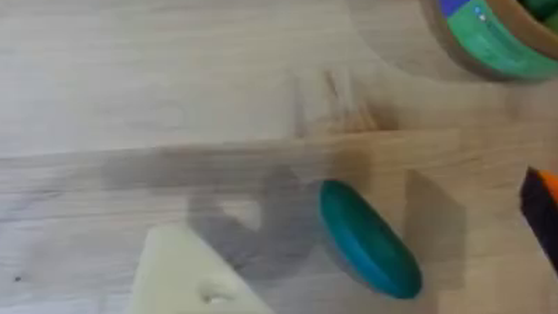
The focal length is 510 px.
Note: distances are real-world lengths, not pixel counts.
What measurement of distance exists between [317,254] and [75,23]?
21.7cm

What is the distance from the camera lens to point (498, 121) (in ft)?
1.158

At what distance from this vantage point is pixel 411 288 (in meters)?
0.312

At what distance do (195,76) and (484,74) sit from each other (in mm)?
199

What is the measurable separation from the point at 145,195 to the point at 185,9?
12.6 centimetres

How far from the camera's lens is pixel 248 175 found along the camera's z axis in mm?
333

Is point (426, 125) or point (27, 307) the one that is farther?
point (426, 125)

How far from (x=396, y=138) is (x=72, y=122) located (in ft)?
0.694

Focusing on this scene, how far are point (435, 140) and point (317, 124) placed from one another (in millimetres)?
82

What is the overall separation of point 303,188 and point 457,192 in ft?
0.347

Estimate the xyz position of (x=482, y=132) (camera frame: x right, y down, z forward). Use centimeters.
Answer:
(14.1, -1.7, 35.1)

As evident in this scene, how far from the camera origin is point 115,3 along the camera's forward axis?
0.338m

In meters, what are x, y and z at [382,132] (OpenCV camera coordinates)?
(0.070, -0.016, 0.344)

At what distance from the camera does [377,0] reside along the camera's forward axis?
0.355 m

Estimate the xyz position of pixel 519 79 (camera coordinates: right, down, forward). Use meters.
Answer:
(0.169, -0.055, 0.358)

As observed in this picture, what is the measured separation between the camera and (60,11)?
0.334 metres

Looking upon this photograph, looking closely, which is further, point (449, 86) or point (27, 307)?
point (449, 86)

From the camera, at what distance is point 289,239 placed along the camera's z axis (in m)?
0.331

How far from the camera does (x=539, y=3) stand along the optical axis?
0.967ft

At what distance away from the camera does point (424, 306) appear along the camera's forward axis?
33.5 centimetres
